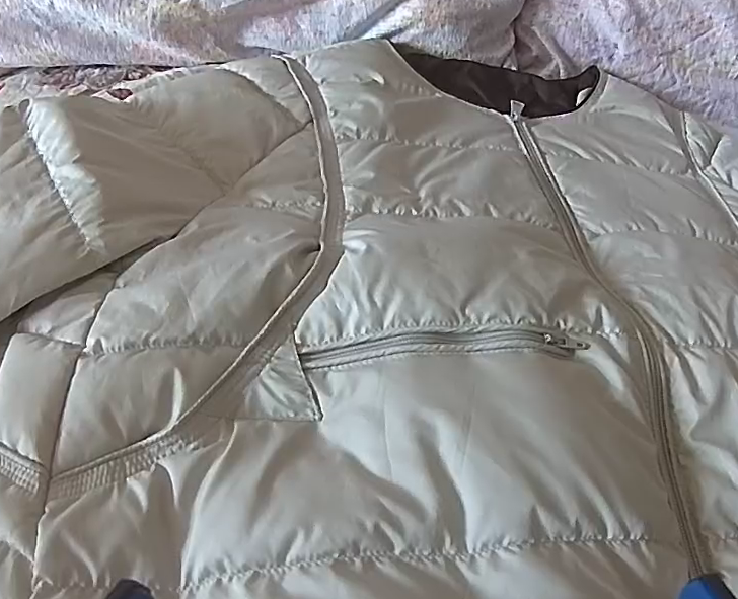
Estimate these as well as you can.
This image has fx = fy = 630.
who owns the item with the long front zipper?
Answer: Can't tell from the photo.
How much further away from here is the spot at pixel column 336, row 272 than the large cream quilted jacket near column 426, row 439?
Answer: 6.5 centimetres
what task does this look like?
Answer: Probably folding or handling a jacket.
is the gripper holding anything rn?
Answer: No, the blue tips at the bottom edge are apart with nothing gripped between them.
